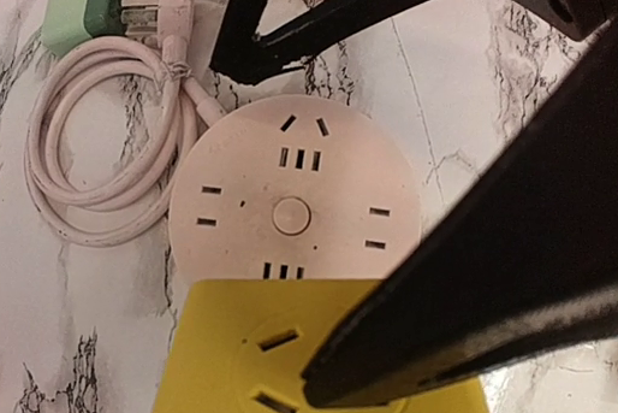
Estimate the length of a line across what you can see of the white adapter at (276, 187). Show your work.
Physical size ≈ 9.7 cm
Endpoints: (172, 190), (415, 184)
Apparent size = √((415 − 172)² + (190 − 184)²) = 243 px
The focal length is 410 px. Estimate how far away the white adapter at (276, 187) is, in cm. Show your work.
Depth = focal length × physical size / apparent size = 410 × 9.7 / 243 = 16.4 cm
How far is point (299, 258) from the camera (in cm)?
15.4
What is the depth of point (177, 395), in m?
0.063
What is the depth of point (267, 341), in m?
0.073
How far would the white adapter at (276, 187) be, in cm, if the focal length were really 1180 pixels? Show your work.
Depth = focal length × physical size / apparent size = 1180 × 9.7 / 243 = 47.1 cm
